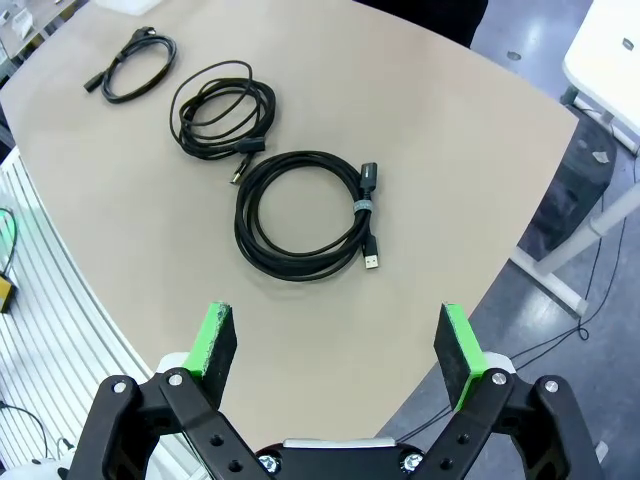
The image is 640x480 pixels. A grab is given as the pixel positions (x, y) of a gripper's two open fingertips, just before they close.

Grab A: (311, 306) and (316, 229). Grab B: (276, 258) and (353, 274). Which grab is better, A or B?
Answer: A

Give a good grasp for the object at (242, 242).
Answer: [[230, 216], [270, 214]]

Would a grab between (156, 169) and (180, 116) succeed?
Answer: No

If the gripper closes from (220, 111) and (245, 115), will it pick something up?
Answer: Yes

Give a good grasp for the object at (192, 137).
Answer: [[191, 170], [212, 115]]

